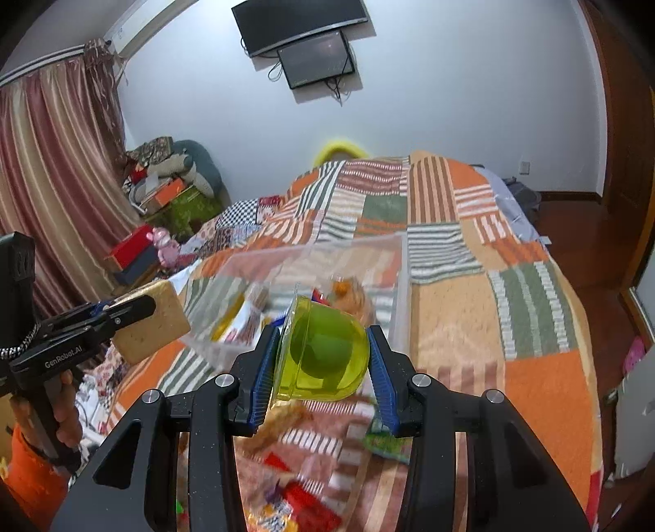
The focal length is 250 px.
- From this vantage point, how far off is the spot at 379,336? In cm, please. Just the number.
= 10.4
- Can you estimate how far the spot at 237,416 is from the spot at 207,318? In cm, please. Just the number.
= 36.3
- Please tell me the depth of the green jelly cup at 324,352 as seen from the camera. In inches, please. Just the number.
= 3.9
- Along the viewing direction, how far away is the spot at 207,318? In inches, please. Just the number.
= 15.1
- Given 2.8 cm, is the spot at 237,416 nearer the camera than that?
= No
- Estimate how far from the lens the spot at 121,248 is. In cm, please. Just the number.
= 90.2
